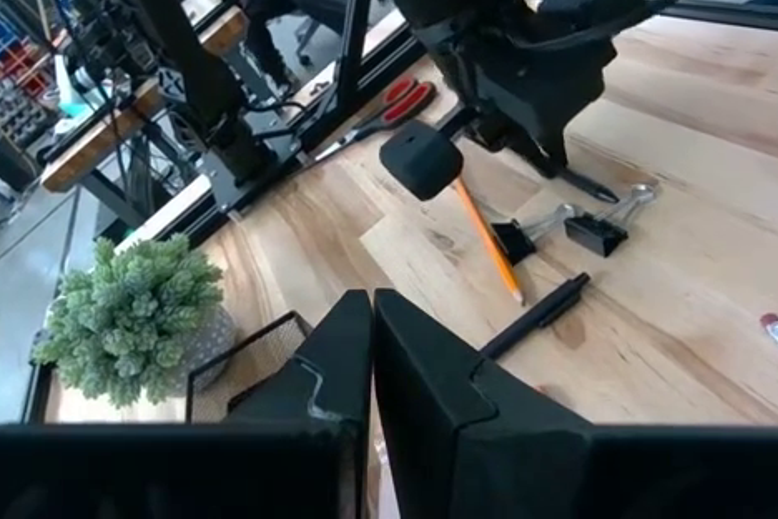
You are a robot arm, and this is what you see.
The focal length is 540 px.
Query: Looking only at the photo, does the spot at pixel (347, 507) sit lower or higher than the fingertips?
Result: lower
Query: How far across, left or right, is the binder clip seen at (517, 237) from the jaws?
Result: right 12.0 cm
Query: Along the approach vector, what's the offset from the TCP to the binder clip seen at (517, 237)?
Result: approximately 25.5 cm
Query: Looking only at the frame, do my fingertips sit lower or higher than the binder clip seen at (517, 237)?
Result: lower
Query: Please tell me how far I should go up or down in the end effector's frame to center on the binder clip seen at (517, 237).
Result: down 8.2 cm
